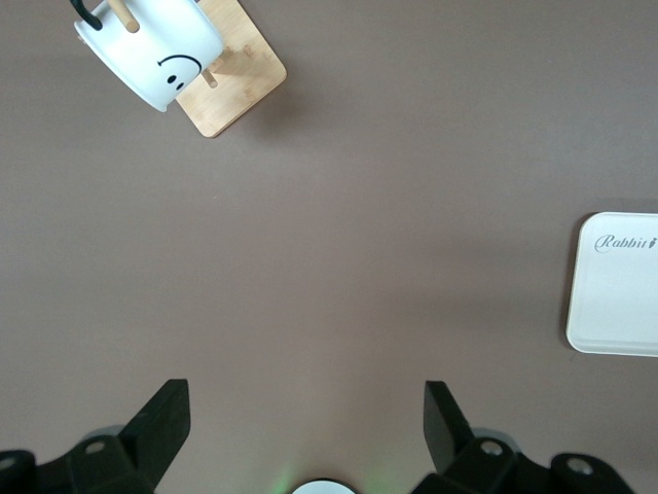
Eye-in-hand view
Of the right or left border of the picture, which does the mug seen at x=177, y=41 sit nearer to?
Left.
Would tapping the mug seen at x=177, y=41 from the left move it closer to the middle of the image?
Yes.
If the gripper must move toward the black handle seen at x=89, y=15, should it shift left or right in this view?
Left.
